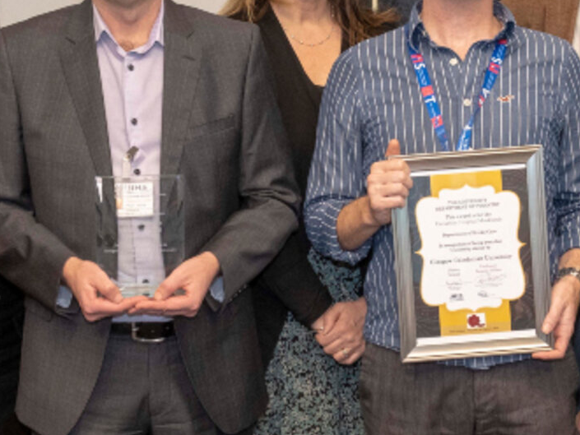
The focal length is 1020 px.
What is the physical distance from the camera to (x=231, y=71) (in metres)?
2.29

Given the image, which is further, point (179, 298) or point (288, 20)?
point (288, 20)

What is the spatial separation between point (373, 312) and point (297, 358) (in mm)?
478

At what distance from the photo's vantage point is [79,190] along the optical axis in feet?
7.11

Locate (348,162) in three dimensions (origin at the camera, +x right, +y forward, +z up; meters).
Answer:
(0.12, 2.19, 0.12)

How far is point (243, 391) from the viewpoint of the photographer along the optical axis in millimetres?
2299

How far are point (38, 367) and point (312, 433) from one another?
2.54ft

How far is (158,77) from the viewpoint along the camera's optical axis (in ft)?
7.44

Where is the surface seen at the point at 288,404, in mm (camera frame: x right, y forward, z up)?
(-5, 2640, -481)

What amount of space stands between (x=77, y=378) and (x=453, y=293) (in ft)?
2.67

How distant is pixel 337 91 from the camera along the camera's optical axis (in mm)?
2214

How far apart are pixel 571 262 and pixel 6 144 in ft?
4.04

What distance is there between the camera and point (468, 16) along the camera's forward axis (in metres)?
2.15

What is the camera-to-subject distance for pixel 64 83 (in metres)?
2.20

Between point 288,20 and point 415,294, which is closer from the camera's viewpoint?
point 415,294

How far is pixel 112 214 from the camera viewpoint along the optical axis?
2.06 meters

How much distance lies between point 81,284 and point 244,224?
384 millimetres

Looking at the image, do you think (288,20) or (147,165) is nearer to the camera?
(147,165)

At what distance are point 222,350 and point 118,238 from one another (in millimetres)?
372

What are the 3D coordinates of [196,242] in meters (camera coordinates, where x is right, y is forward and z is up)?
(-0.21, 2.23, -0.05)

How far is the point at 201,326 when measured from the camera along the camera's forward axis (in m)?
2.23
